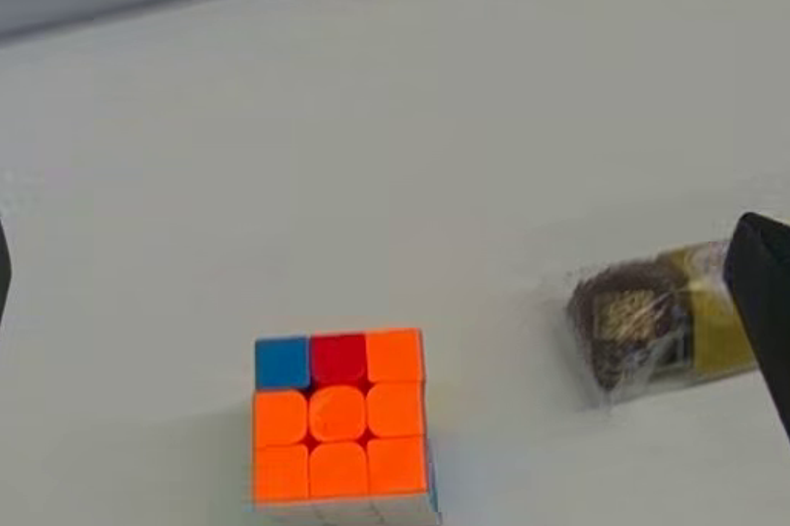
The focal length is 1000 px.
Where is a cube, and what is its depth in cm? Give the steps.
Pixel: (341, 465)
Edges: (253, 440), (424, 428)
Span in pixels = √((424 - 253)² + (440 - 428)²) = 171 px
Real span ≈ 5.5 cm
Depth = focal length · real span / span in pixels = 1000 · 5.5 / 171 = 32.2 cm
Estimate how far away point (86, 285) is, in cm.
41.9
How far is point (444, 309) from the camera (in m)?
0.390
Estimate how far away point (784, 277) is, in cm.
11.1
